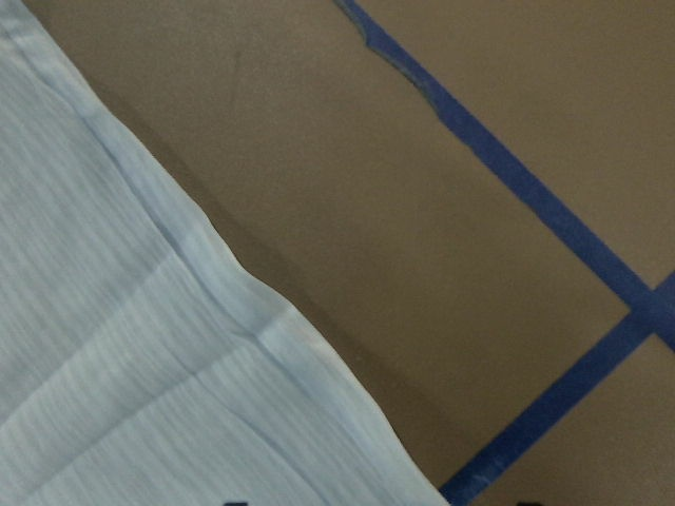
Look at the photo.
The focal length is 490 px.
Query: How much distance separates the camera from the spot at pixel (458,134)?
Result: about 18 centimeters
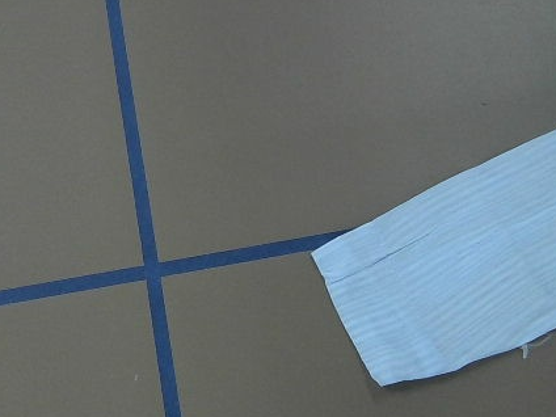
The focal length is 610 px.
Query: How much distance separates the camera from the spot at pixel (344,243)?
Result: about 42 centimeters
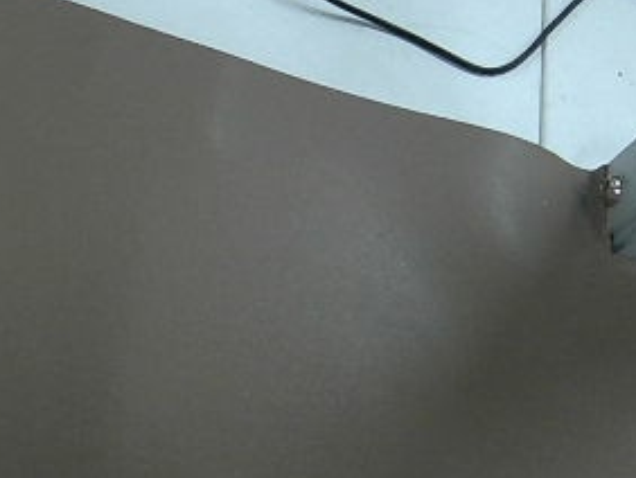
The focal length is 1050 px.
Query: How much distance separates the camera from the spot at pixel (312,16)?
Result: about 49 centimeters
